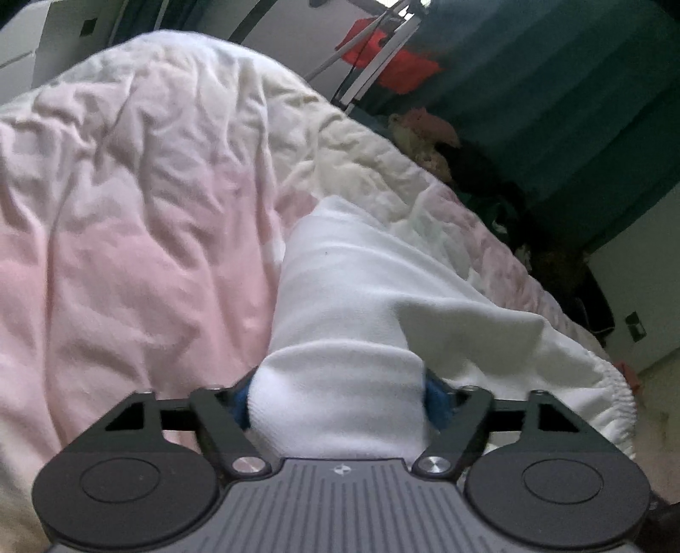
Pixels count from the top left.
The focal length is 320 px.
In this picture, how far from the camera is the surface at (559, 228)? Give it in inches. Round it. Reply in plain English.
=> About 62 inches from the camera.
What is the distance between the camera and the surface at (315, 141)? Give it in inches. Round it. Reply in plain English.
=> It's about 15 inches away.
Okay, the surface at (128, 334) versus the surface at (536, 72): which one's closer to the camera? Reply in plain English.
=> The closer one is the surface at (128, 334).
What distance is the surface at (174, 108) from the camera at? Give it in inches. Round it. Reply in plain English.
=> Looks like 9 inches.
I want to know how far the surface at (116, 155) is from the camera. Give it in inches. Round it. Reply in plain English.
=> It's about 7 inches away.
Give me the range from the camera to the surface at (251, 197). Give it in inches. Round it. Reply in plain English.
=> Looks like 10 inches.
